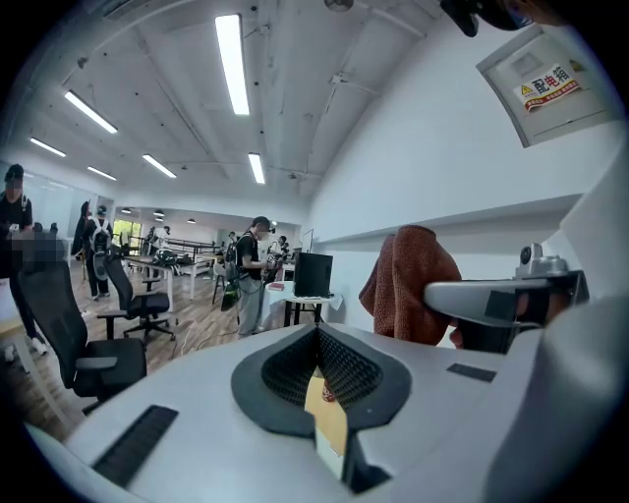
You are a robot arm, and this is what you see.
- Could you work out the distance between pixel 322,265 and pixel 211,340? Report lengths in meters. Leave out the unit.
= 1.707
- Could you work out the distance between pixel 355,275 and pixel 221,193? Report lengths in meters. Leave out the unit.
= 4.820
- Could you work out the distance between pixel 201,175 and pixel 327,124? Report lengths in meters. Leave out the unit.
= 4.421
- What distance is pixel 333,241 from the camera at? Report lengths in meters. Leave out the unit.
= 2.358
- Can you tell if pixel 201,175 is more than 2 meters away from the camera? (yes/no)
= yes
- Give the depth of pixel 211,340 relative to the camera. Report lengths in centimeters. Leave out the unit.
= 148.6
